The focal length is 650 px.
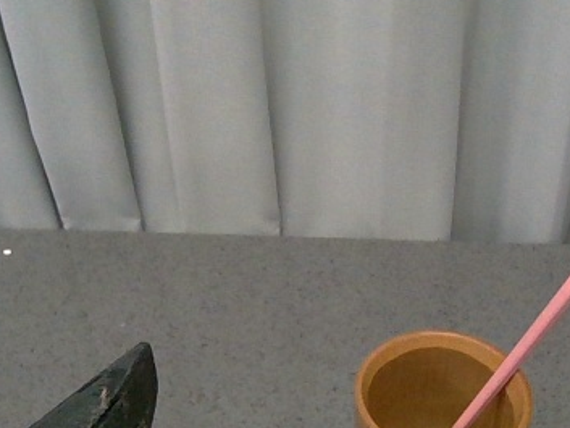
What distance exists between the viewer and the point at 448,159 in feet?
1.959

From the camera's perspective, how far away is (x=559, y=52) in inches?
21.11

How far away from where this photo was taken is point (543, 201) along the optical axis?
1.998 ft

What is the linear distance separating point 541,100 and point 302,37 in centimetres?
22.3

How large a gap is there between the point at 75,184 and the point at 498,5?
0.427 m

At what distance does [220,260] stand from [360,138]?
0.175m

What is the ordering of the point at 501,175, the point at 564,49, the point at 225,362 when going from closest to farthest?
the point at 225,362, the point at 564,49, the point at 501,175

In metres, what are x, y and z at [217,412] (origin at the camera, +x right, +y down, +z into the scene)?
(-0.047, 0.140, 0.459)

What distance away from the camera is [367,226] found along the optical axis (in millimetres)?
635

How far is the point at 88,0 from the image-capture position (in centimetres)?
56.0

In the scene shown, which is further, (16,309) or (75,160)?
(75,160)

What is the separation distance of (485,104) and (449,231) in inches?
5.26

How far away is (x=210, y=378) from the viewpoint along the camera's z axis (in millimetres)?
487

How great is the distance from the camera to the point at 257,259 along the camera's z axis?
61.5 cm

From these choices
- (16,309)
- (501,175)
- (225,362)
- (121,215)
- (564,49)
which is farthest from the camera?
(121,215)

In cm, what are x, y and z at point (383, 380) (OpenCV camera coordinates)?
(5.0, 8.4, 32.2)

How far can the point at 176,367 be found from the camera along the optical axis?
50.0cm

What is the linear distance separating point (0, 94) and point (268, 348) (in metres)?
0.339

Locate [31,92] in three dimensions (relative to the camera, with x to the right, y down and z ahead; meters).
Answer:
(-0.220, -0.106, 0.588)

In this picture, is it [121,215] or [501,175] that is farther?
[121,215]

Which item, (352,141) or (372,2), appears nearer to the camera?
(372,2)

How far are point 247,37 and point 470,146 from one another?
237 millimetres

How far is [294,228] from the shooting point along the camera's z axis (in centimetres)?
66.7
